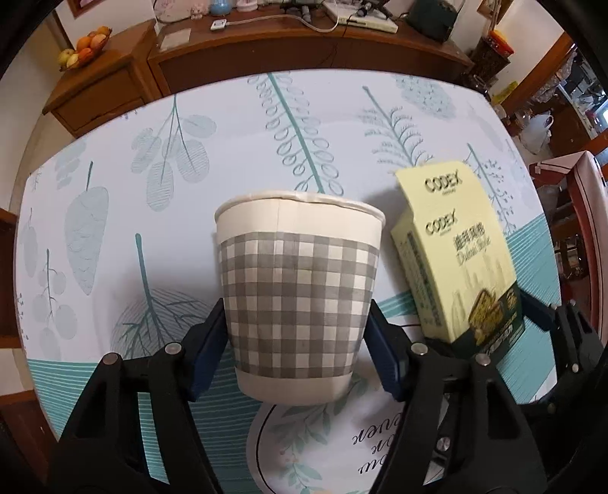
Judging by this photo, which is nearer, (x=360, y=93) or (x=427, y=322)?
(x=427, y=322)

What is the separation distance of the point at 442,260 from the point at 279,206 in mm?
92

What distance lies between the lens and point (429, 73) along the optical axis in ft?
3.288

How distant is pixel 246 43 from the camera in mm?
685

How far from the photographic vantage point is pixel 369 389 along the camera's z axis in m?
0.116

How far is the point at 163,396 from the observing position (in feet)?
0.158

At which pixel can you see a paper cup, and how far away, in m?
(298, 296), 0.081 m

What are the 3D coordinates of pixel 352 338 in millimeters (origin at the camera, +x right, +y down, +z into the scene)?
(22, 41, 87)

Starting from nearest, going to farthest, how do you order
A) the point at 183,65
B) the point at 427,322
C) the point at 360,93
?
the point at 427,322, the point at 360,93, the point at 183,65

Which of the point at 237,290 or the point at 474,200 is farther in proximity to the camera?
the point at 474,200

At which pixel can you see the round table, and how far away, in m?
[266, 152], 0.156 m

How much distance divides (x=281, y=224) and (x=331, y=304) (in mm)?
34

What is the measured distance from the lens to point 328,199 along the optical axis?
0.083 metres

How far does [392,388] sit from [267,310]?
55mm

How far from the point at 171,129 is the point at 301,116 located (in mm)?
107

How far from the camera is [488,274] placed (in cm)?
10.9

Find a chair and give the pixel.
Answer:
(585, 228)

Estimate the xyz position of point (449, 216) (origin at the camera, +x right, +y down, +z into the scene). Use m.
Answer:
(0.088, -0.013, 0.116)

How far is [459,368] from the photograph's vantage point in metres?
0.062

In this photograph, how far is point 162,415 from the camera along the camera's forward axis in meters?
0.041
